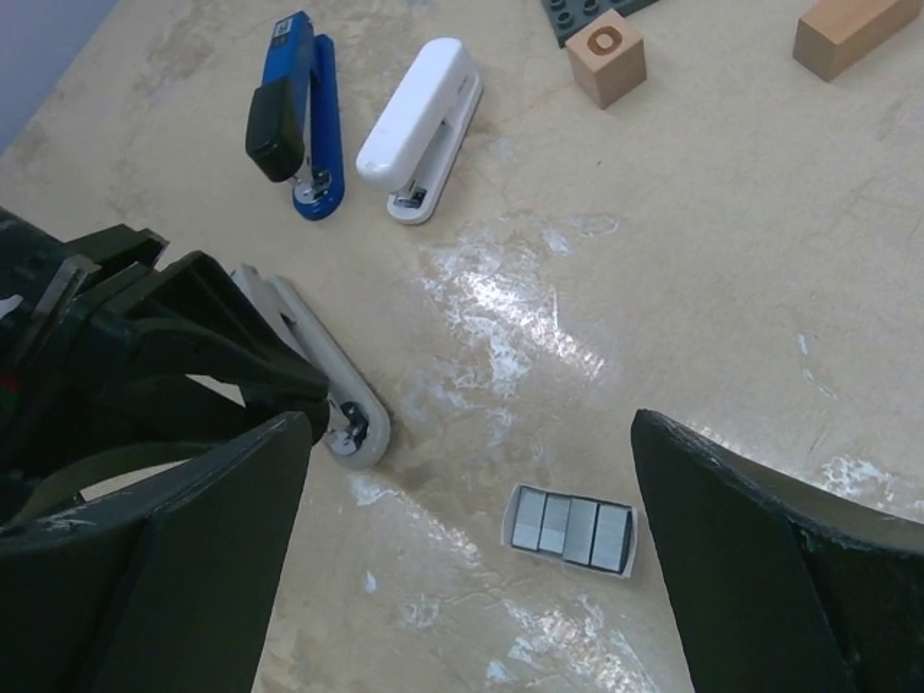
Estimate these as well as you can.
The blue stapler at (x=293, y=123) sits ten inches from the gripper's fingertips.
The scene depth at the white stapler at (x=409, y=152) is twelve inches.
For alignment with the white stapler at (x=409, y=152), the direction of travel is left.
